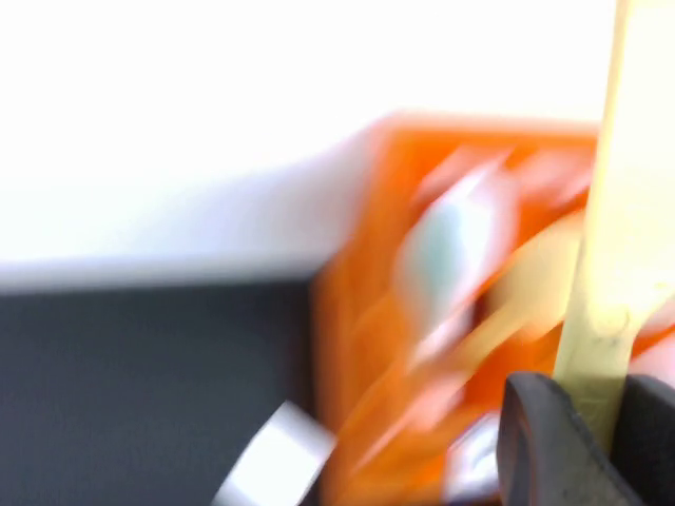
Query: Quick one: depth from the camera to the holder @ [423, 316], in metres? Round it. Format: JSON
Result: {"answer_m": 0.26}
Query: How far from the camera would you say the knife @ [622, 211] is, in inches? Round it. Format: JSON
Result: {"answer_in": 4}
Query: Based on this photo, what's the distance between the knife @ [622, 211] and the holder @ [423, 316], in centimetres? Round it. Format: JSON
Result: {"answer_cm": 17}
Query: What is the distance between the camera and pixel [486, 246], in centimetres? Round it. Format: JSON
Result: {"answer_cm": 27}
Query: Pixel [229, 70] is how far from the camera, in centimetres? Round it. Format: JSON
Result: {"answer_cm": 29}
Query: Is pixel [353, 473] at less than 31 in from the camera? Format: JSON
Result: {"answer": true}
